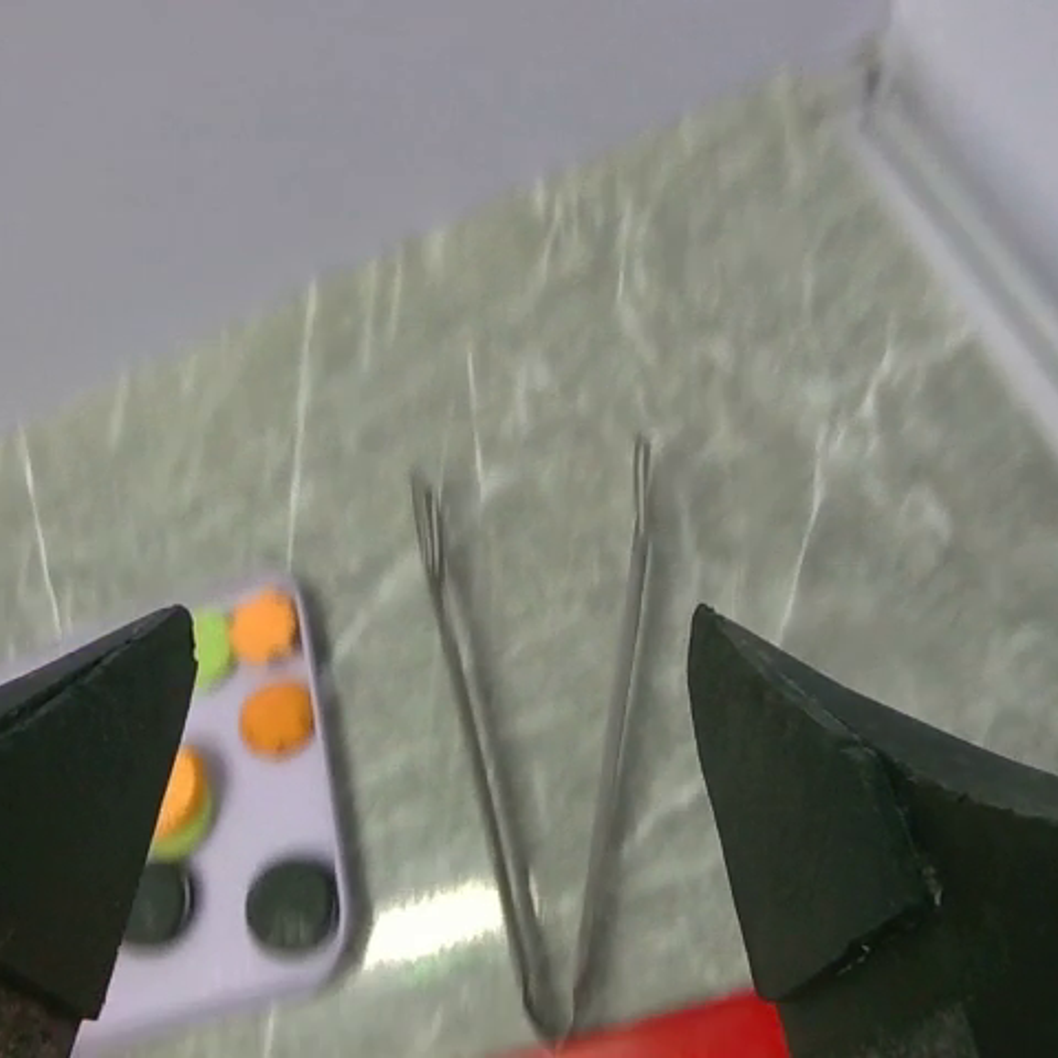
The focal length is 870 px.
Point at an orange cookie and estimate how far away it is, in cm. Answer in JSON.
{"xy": [276, 721], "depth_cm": 45.2}
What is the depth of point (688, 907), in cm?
36.5
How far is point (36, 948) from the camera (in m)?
0.097
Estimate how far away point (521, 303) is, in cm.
52.2
